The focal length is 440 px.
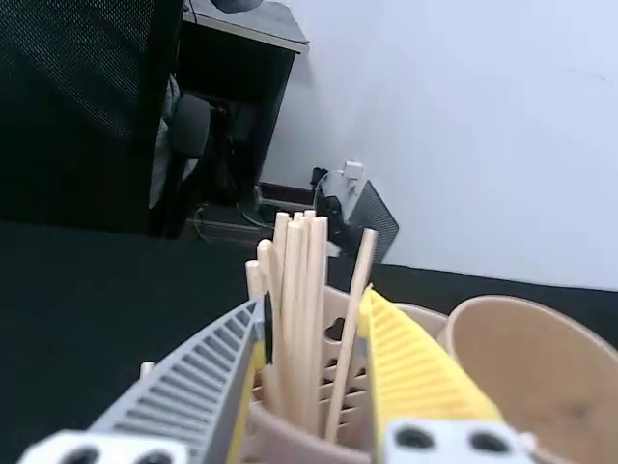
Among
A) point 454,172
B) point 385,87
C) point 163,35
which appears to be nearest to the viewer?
point 163,35

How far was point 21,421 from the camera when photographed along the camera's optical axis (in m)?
0.265

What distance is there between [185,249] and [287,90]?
121.4 centimetres

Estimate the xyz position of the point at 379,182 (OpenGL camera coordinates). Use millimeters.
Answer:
(250, 137, -1359)

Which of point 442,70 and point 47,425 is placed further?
point 442,70

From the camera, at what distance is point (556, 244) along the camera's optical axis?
0.787m

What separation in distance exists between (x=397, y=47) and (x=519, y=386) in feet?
4.192

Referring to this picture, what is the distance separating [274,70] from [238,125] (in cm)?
25.4

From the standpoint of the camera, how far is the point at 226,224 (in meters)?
1.571

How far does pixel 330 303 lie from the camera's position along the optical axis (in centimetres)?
21.0

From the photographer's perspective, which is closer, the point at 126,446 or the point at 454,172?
the point at 126,446

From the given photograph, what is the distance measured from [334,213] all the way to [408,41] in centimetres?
60.3

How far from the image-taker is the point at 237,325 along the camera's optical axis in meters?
0.111

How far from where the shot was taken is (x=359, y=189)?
1.458m

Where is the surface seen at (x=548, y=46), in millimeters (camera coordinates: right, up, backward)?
(473, 339, -831)

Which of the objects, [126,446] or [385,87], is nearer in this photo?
[126,446]

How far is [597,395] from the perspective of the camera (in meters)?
0.178

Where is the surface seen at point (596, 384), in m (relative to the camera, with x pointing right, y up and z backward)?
(0.121, -0.064, -0.179)

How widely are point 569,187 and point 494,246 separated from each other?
7.54 inches

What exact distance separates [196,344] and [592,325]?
1.905 feet

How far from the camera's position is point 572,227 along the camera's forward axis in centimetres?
76.1

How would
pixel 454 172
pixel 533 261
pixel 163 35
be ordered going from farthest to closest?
pixel 454 172 > pixel 533 261 > pixel 163 35

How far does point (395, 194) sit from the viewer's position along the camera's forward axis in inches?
49.96
